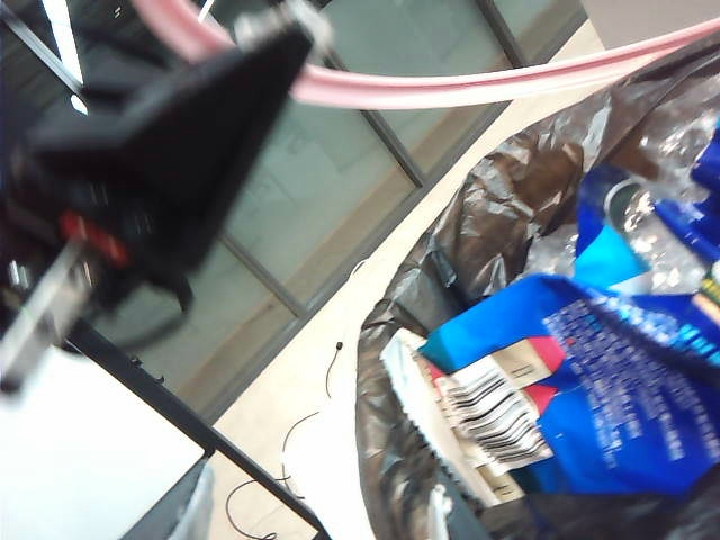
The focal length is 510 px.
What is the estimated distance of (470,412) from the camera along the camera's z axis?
16.5cm

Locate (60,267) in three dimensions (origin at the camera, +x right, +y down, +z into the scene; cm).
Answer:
(-8.6, 0.0, 14.4)

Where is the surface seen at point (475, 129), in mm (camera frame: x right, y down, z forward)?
(669, -852, 3151)

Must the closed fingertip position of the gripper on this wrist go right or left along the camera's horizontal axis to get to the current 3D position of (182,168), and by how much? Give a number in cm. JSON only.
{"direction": "left", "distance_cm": 4.2}

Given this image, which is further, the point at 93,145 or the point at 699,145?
the point at 699,145

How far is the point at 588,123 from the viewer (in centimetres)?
22.5

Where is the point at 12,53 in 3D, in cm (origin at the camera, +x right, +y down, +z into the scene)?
(-163.8, -99.6, 236.1)

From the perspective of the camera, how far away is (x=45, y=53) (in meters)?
2.349

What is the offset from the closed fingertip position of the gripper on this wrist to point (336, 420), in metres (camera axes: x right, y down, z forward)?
(-0.029, 0.157, 0.560)

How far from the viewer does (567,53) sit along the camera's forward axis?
10.315 ft

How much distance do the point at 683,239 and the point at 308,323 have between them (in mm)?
2590

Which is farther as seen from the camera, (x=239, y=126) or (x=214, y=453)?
(x=214, y=453)

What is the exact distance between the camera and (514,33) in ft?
10.443

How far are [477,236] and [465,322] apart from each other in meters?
0.100

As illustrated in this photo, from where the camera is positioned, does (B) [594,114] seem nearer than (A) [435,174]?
Yes

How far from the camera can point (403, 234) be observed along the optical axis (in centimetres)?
277.0

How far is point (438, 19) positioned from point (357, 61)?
1.929 feet

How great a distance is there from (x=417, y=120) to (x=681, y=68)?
2.882 m

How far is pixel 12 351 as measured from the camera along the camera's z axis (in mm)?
135

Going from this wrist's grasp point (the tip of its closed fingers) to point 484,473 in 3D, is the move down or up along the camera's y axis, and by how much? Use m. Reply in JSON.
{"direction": "down", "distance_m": 0.032}

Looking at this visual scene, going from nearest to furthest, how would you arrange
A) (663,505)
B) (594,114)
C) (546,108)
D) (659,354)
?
1. (663,505)
2. (659,354)
3. (594,114)
4. (546,108)

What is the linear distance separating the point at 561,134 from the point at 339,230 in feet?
8.600

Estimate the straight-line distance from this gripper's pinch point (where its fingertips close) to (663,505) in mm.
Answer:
65

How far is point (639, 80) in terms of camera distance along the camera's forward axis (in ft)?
0.716

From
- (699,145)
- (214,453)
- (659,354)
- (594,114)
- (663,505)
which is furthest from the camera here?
(214,453)

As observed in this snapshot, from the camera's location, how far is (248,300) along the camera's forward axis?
8.750ft
